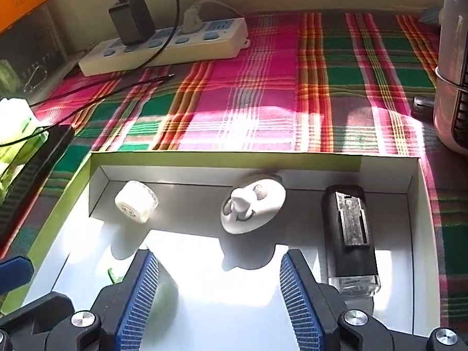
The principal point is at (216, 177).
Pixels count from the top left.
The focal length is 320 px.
(1) in camera coordinates (x right, y down, z forward), what is the position of the power strip? use cm.
Solution: (-6.3, -16.7, 38.0)
(2) Locate the black remote in 3D relative to the camera. Output x, y, z in cm, where the axes are x right, y down, z forward.
Solution: (-19.8, 1.0, 28.9)
(3) Where in 3D space is the small white roll, relative to the camera? Use the camera axes x right, y down, z forward and give the answer in cm.
Solution: (-5.4, 1.6, 21.2)
